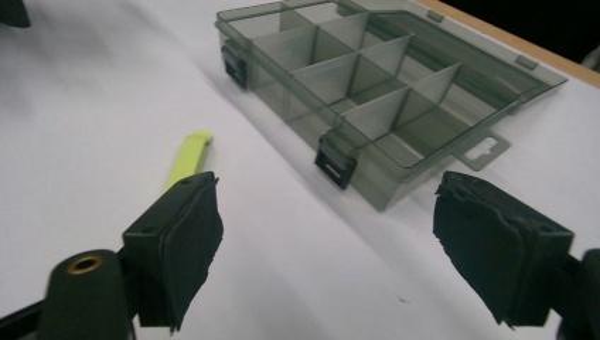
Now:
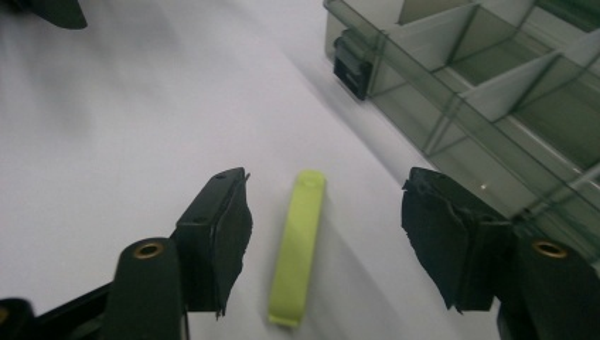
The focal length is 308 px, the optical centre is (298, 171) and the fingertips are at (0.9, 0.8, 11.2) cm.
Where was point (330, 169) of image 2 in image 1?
[217, 130]
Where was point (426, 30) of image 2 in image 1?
[284, 41]
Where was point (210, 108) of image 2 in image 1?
[132, 97]
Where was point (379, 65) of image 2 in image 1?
[252, 64]
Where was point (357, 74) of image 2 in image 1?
[236, 69]
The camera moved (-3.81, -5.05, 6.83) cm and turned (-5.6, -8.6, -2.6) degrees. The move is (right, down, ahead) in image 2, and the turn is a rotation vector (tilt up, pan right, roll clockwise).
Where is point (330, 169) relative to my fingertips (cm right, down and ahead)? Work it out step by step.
Same point in image 1: (217, 130)
Lens distortion: small
Without the rotation = (217, 130) rotated by (5.6, 8.6, 2.6) degrees = (266, 98)
Disparity in y = 98 - 169 = -71 px
Pixels from centre = 98 - 171 = -73 px
Depth = (focal length · move down - pixels from centre · move ahead) / disparity = (308 · (-5.05) - (-73) · 6.83) / (-71) = (-1555.4 - (-498.59)) / (-71) = -1056.81 / (-71) = 14.9 cm
Right of the camera = (x - centre x) · depth / focal length = (330 - 298) · 14.9 / 308 = 1.5 cm
Down from the camera = (y - centre y) · depth / focal length = (169 - 171) · 14.9 / 308 = -0.1 cm
From the fingertips = (right, down, depth) - fingertips = (1.5, -0.1, 14.9) - (0.9, 0.8, 11.2) = (0.6, -0.9, 3.7) cm
Between the fingers? no
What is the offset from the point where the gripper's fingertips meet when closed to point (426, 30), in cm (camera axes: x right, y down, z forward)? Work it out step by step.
Same point in image 1: (284, 41)
Lens distortion: small
Without the rotation = (284, 41) rotated by (5.6, 8.6, 2.6) degrees = (338, 3)
Disparity in x = 338 - 426 = -88 px
Pixels from centre = 338 - 298 = 40 px
Depth = (focal length · move right - pixels from centre · move ahead) / disparity = (308 · (-3.81) - 40 · 6.83) / (-88) = (-1173.48 - 273.2) / (-88) = -1446.68 / (-88) = 16.4 cm
Right of the camera = (x - centre x) · depth / focal length = (426 - 298) · 16.4 / 308 = 6.8 cm
Down from the camera = (y - centre y) · depth / focal length = (30 - 171) · 16.4 / 308 = -7.5 cm
From the fingertips = (right, down, depth) - fingertips = (6.8, -7.5, 16.4) - (0.9, 0.8, 11.2) = (5.9, -8.3, 5.2) cm
Between the fingers? no
